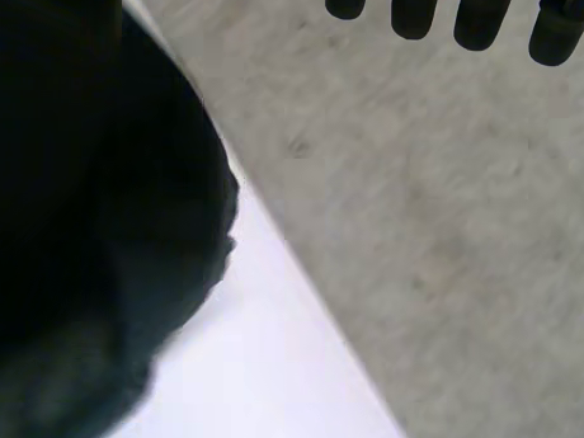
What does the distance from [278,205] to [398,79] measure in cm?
19.4

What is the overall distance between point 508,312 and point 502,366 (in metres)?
0.061

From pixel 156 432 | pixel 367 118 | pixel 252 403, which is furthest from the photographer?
pixel 367 118

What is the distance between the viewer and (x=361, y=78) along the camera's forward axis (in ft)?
1.778

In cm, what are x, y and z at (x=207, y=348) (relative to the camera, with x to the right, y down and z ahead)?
(-5.6, 8.7, 34.0)

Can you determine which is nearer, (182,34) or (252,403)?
(252,403)

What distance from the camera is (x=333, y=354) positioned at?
52.3 cm

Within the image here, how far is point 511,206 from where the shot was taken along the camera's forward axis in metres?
0.515

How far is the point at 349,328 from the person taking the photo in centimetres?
58.3

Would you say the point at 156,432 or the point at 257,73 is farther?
the point at 257,73

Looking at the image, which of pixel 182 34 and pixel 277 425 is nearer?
pixel 277 425

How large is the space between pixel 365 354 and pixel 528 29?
39.3 centimetres

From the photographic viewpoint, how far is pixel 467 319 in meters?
0.543

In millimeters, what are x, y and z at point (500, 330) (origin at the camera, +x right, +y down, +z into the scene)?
(228, 122, 534)

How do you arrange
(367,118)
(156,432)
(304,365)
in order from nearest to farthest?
(156,432)
(304,365)
(367,118)

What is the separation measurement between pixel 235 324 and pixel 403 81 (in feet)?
1.030

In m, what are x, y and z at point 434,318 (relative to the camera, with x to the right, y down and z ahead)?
(0.160, 0.111, 0.553)

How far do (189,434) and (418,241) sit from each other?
34.4 cm

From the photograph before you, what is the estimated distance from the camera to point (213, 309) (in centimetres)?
37.2

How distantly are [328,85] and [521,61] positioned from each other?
0.663 feet

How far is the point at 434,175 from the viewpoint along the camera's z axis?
533mm

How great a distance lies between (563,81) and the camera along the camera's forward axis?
48.5cm

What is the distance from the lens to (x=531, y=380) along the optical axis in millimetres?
532
